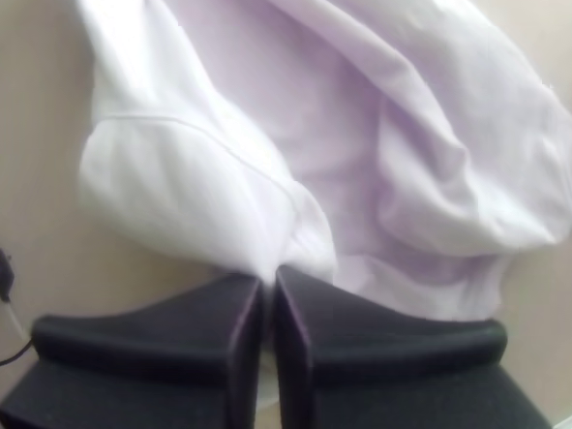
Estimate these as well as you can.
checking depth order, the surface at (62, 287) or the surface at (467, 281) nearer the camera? the surface at (467, 281)
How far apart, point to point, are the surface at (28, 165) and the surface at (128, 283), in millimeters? 174 mm
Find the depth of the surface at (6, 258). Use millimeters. 278 mm
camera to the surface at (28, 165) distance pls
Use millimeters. 262 mm
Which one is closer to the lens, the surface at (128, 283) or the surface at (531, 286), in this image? the surface at (531, 286)
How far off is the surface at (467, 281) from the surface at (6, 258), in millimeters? 435 mm
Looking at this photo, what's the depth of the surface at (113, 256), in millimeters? 238 mm
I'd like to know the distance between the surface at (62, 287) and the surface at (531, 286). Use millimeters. 379 mm
